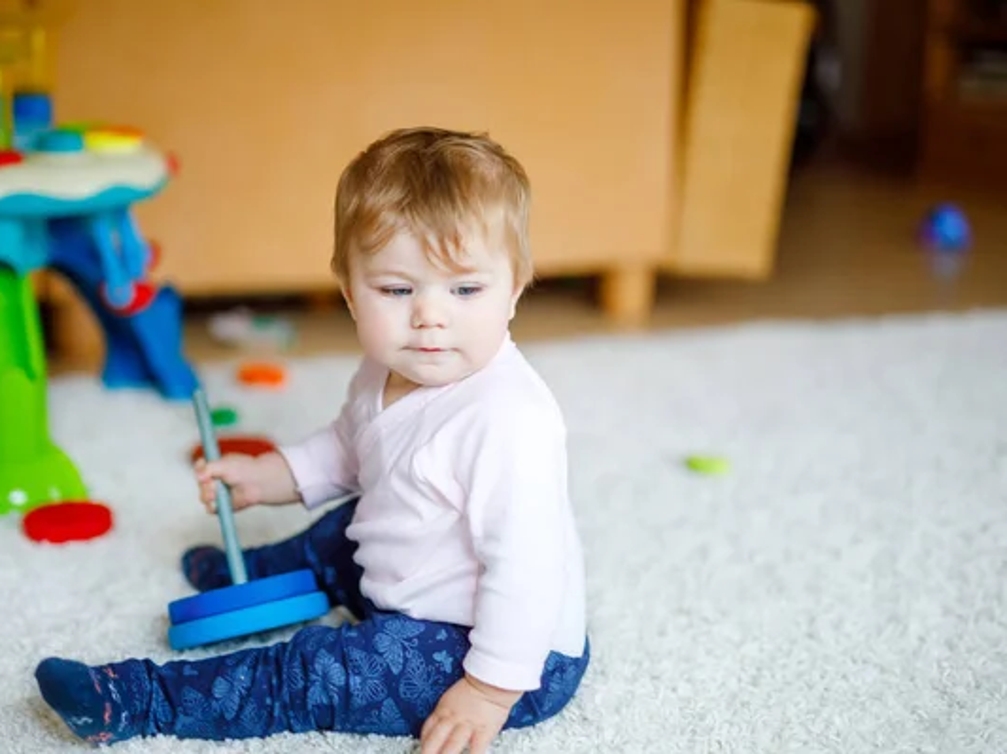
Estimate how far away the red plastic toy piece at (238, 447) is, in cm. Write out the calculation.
Edge pixels: (190, 453), (276, 444)
Physical size: about 8.7 cm
Size in pixels = sqrt((276 - 190)^2 + (453 - 444)^2) = 86 px
Focal length: about 1270 px
Distance from the camera = focal length * physical size / size in pixels = 1270 * 8.7 / 86 = 128.5 cm
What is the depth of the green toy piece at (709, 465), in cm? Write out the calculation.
Edge pixels: (684, 463), (728, 465)
Physical size: about 4.5 cm
Size in pixels = sqrt((728 - 684)^2 + (465 - 463)^2) = 44 px
Distance from the camera = focal length * physical size / size in pixels = 1270 * 4.5 / 44 = 129.9 cm
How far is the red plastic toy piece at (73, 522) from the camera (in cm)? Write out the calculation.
Edge pixels: (21, 527), (113, 516)
Physical size: about 8.1 cm
Size in pixels = sqrt((113 - 21)^2 + (527 - 516)^2) = 93 px
Distance from the camera = focal length * physical size / size in pixels = 1270 * 8.1 / 93 = 110.6 cm
